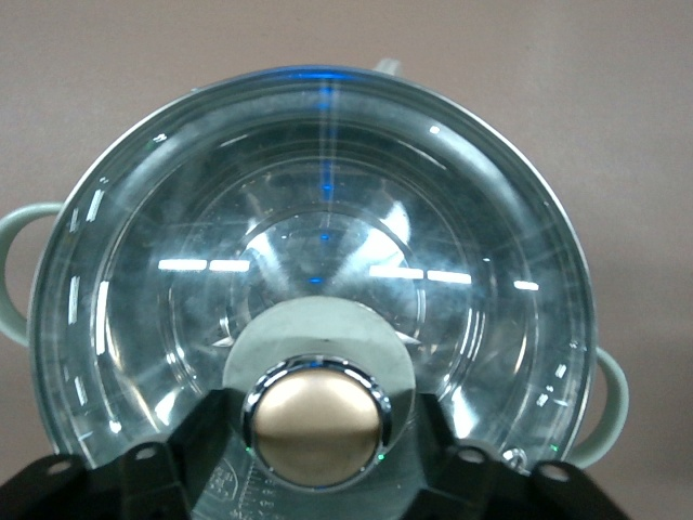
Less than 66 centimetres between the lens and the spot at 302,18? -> yes
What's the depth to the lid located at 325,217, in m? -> 0.205 metres
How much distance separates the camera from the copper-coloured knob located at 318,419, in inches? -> 4.8 inches
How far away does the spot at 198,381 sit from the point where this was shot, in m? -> 0.213 metres
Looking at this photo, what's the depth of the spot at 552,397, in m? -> 0.180 metres
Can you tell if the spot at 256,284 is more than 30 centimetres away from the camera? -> no
